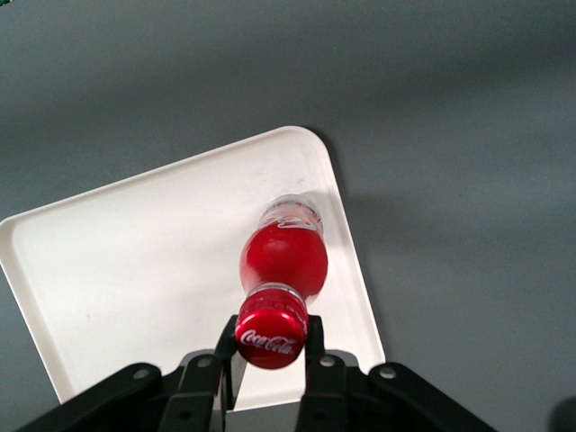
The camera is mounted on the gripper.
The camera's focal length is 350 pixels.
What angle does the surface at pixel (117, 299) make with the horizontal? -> About 0°
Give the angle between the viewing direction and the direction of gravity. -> About 13°
